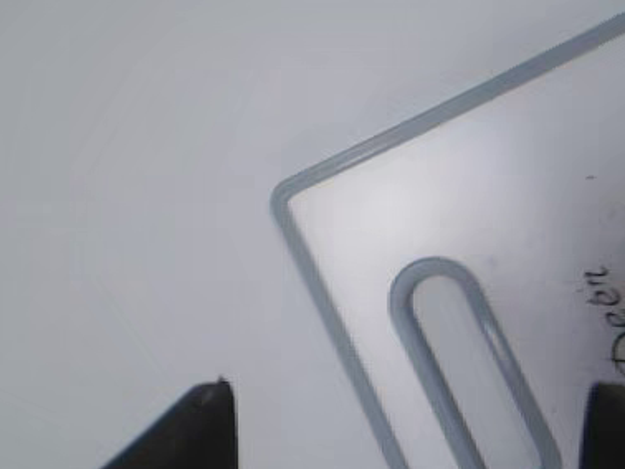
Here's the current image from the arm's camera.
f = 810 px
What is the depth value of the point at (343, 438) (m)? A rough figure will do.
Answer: 0.35m
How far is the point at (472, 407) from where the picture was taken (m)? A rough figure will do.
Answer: 0.34m
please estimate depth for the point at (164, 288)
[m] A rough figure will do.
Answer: 0.37m
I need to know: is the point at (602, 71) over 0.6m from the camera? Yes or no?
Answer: no
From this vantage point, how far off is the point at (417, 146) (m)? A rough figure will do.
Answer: 0.34m
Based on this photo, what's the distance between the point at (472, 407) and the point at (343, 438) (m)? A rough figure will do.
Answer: 0.06m
